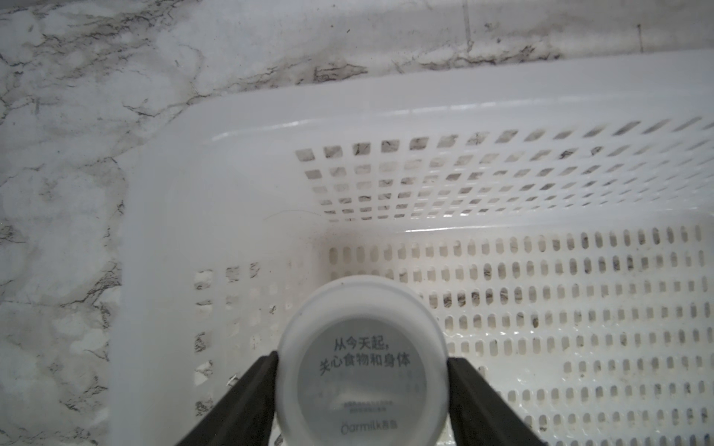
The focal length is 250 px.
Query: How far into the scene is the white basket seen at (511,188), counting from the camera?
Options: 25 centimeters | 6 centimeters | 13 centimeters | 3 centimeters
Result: 13 centimeters
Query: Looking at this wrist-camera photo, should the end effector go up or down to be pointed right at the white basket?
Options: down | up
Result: up
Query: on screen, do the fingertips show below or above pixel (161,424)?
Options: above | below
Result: above
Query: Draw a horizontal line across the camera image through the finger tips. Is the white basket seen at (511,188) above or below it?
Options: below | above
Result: above
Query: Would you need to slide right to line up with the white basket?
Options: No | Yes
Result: Yes
